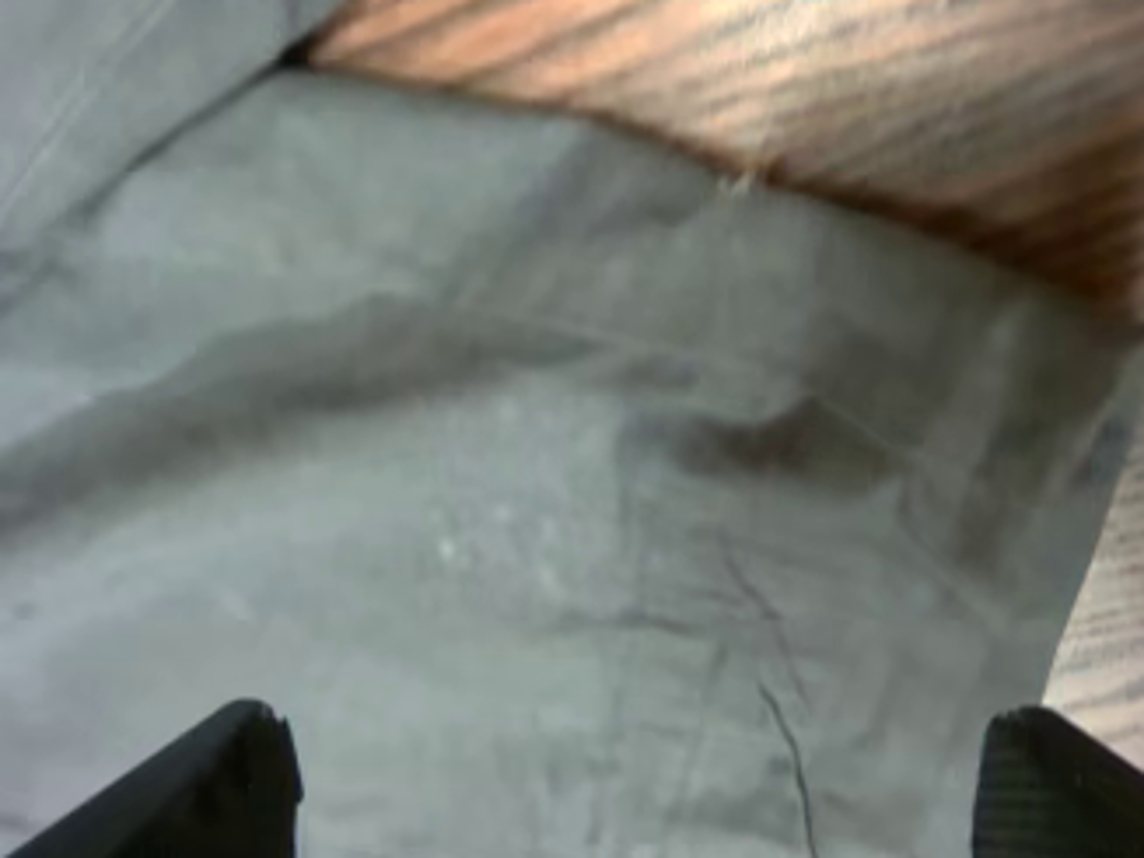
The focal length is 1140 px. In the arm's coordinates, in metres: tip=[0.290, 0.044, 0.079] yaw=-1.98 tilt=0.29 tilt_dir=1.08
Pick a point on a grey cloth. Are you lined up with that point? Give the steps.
Grey cloth: pixel (414, 421)
Going straight down, the gripper lands at: (802, 360)
Gap right in the image ~ -0.067 m
Gap up in the image ~ -0.021 m
Image right, in the arm's axes = (cos(yaw), sin(yaw)) = (cos(-1.98), sin(-1.98)) = (-0.398, -0.917)
Image up, in the arm's axes = (-sin(yaw), cos(yaw)) = (0.917, -0.398)
Move = gap right * image right + gap up * image up = -0.067 * (-0.398, -0.917) + (-0.021) * (0.917, -0.398) = (0.007, 0.070) m
Goal = tip + move = (0.290, 0.044) + (0.007, 0.070) = (0.297, 0.114) m
Length of the move = sqrt(0.007**2 + 0.070**2) = 0.070 m
Lined up (within 0.02 m)? 0.070 >= 0.02, so no
